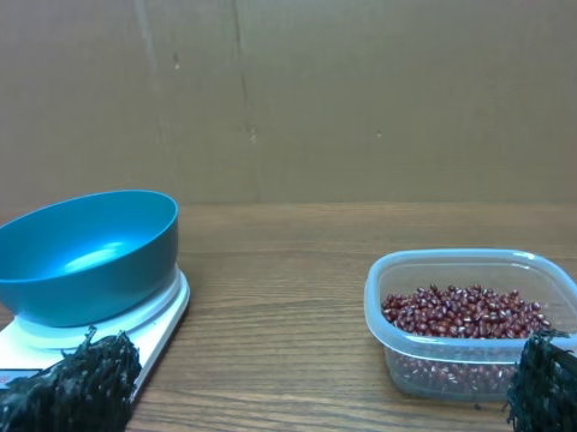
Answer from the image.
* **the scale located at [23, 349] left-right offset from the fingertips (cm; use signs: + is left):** +26.1
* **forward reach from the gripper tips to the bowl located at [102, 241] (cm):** 30.1
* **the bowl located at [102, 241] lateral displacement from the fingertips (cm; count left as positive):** +25.3
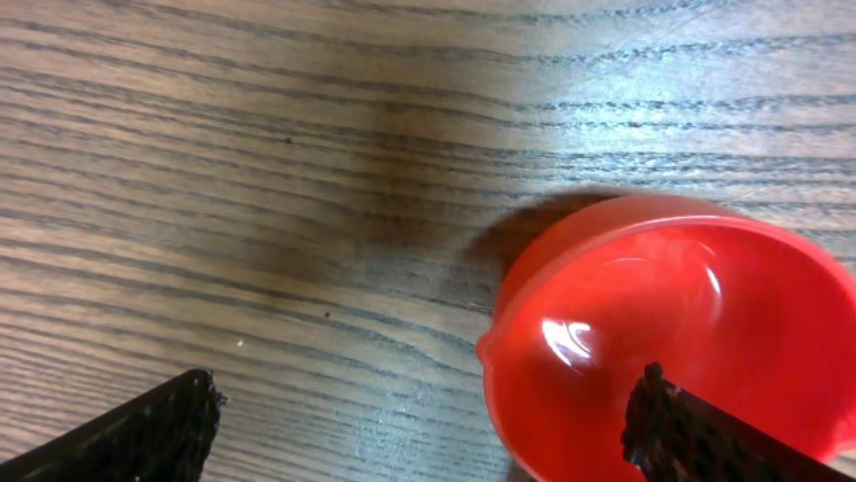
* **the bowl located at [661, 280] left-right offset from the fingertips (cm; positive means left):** -5.3
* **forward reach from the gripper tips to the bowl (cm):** 1.4
